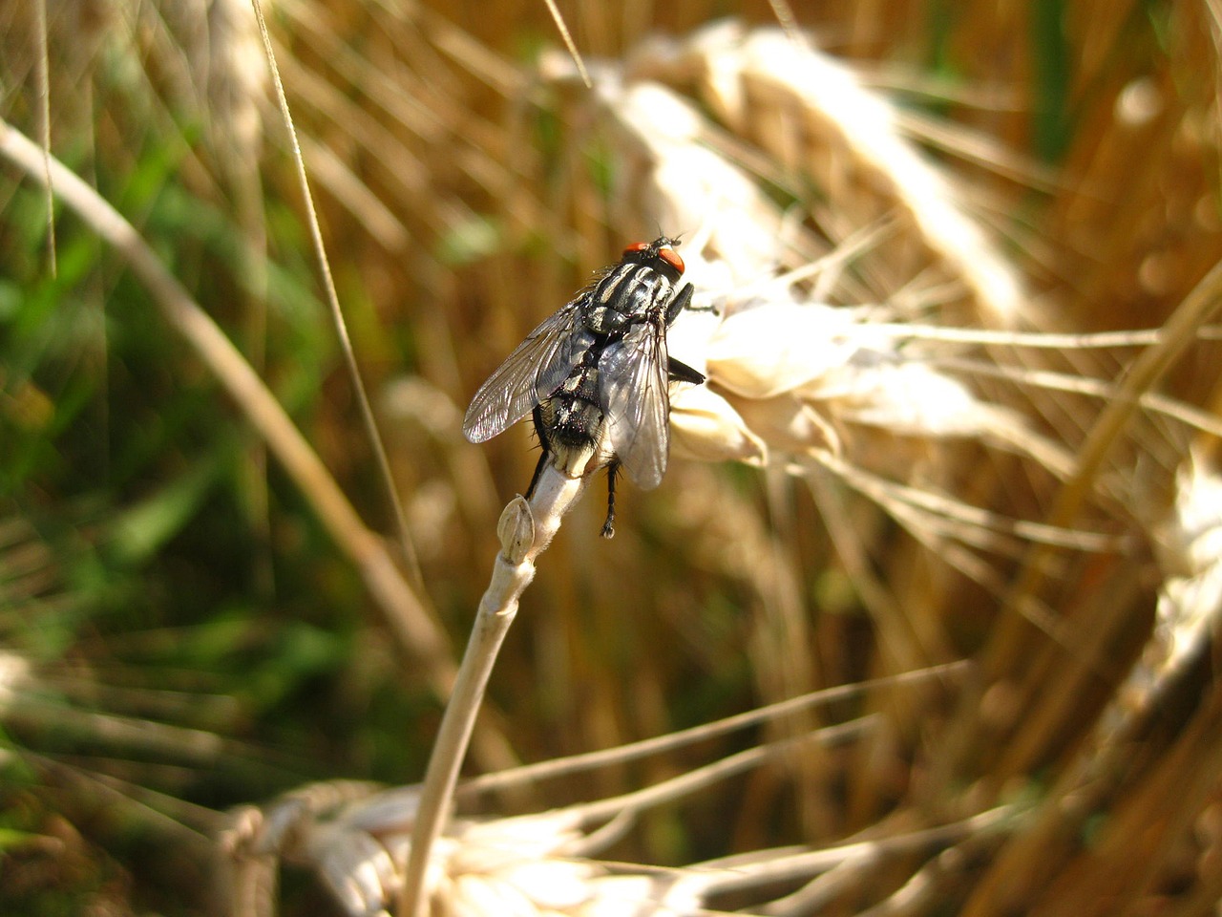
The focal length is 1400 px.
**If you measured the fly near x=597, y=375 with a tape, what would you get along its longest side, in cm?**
1.5 centimeters

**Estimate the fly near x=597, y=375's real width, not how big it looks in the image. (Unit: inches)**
0.3 inches

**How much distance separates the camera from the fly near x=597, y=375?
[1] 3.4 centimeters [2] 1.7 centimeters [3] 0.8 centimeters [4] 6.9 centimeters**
4

